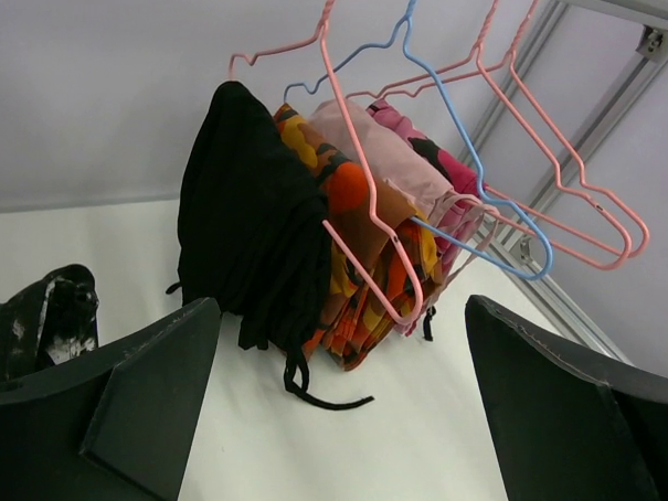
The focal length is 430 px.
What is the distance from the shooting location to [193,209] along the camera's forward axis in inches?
18.36

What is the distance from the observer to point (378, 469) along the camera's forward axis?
518mm

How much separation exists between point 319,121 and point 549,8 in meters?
0.623

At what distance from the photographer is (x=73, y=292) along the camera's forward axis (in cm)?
40.7

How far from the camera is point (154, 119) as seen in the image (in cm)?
65.0

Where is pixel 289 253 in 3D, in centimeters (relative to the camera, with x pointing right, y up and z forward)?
(-3.9, -0.2, 38.1)

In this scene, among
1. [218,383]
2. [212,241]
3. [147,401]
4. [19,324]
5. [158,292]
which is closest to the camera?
[147,401]

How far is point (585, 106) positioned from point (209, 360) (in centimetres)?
93.1

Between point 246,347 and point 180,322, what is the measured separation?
36.8cm

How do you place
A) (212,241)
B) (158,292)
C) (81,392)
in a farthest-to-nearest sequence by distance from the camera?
(158,292)
(212,241)
(81,392)

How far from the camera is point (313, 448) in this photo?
513 mm

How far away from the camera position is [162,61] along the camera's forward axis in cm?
59.4

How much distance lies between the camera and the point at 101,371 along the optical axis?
8.4 centimetres

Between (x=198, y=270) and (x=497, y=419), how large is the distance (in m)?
0.372

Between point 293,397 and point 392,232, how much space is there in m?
0.286

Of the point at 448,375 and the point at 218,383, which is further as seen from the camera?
the point at 448,375

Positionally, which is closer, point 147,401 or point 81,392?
point 81,392

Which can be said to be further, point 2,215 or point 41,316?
point 2,215

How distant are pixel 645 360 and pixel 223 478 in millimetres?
804

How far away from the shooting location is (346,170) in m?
0.439

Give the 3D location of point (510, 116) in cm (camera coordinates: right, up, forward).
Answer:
(40.3, 30.6, 97.5)

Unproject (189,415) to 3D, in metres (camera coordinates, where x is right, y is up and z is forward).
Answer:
(-0.041, -0.047, 0.123)

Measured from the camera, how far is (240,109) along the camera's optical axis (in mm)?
457
